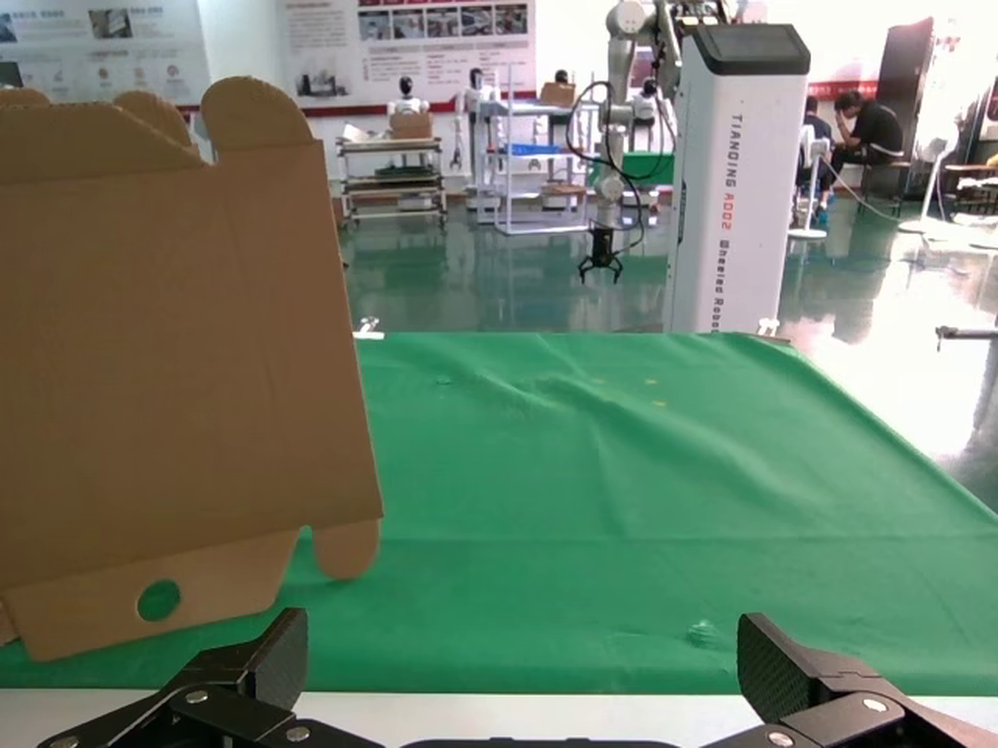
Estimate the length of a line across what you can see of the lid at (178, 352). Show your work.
Physical span ≈ 28.4 cm
Edge pixels: (164, 101), (194, 626)
Apparent span = sqrt((194 - 164)^2 + (626 - 101)^2) = 526 px
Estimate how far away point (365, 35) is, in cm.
466.2
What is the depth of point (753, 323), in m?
1.460
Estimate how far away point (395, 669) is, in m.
0.319
